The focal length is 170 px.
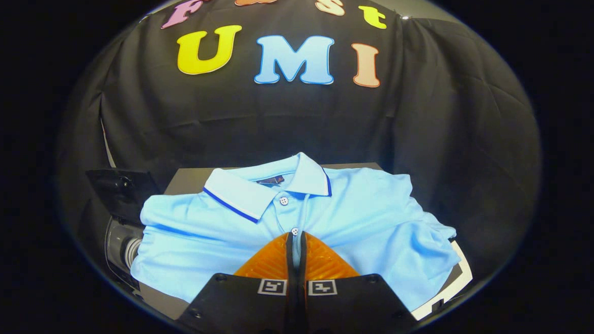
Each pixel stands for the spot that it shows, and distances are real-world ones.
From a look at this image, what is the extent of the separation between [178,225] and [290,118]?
0.70 m

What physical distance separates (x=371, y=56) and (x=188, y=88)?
92.8 centimetres

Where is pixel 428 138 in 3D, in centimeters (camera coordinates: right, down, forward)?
(64.0, -16.7, 61.2)

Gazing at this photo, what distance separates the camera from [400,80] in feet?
2.27

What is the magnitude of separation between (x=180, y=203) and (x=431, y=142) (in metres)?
0.93

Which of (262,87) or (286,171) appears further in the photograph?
(262,87)

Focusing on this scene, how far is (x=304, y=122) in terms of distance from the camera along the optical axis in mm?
771

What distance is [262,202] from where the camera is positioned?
182mm

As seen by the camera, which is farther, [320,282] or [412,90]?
[412,90]

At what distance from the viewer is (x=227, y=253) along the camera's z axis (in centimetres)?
12.4

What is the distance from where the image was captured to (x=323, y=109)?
2.466ft

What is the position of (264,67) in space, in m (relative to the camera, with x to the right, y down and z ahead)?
(-0.145, -0.503, 0.597)

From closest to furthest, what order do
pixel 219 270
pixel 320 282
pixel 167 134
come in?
1. pixel 320 282
2. pixel 219 270
3. pixel 167 134

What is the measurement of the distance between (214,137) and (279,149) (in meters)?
0.33

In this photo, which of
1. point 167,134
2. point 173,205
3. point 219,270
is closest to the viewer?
point 219,270

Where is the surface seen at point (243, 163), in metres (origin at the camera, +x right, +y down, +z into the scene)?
(-0.272, -0.019, 0.819)

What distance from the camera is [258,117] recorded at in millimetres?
716

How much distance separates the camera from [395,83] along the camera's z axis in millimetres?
714

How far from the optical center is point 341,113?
0.78 m

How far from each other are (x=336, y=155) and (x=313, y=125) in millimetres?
243

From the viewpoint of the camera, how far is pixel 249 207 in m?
0.18

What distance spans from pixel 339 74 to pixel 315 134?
37.4 centimetres

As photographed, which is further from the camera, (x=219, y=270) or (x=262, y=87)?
(x=262, y=87)
